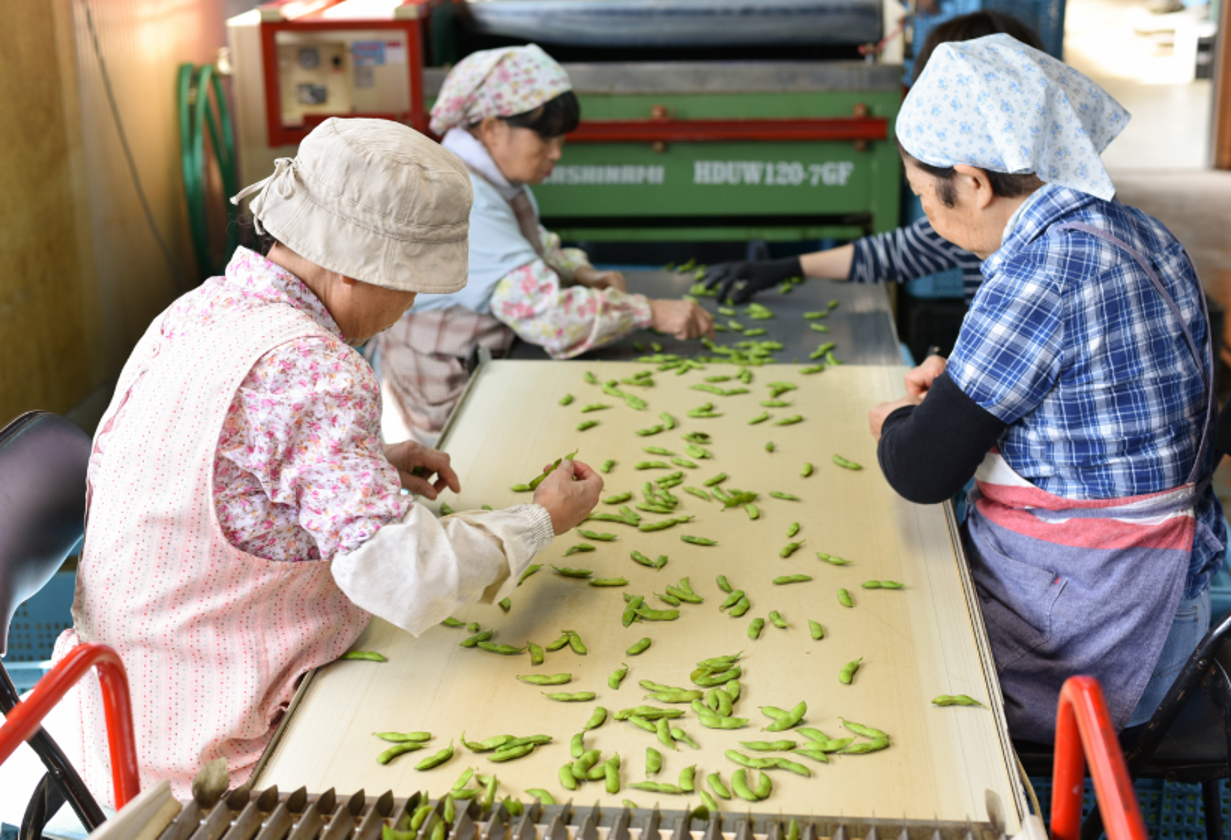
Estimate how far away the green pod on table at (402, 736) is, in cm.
134.9
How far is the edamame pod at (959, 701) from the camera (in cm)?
139.6
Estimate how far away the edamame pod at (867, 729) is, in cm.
134.4
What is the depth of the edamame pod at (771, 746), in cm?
131.4
